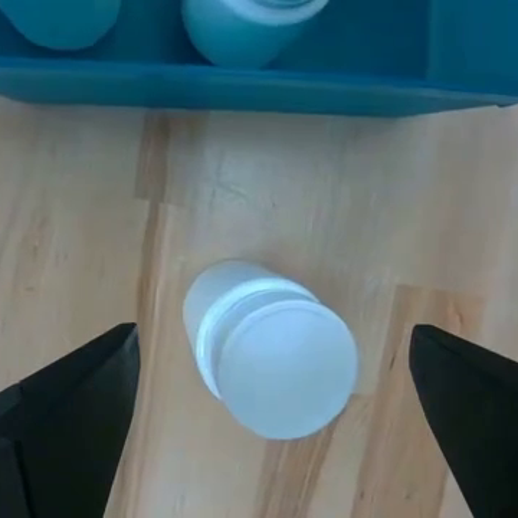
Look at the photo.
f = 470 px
Operator: What two moves in the plane at right angles to the fingers would put the TCP in line with the teal-blue basket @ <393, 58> (meters)?
Robot: 0.058 meters to the right and 0.070 meters up, roughly.
Operator: Looking down the gripper's axis, how far ahead of the tips is the bottle @ <64, 23> (meters)?
Robot: 0.069 meters forward.
Operator: Sideways, where's the bottle @ <64, 23> compared to the fingertips (meters)?
Robot: It's 0.065 meters to the left.
Operator: From this vantage point, how far off is the teal-blue basket (meters)?
Robot: Around 0.200 meters.
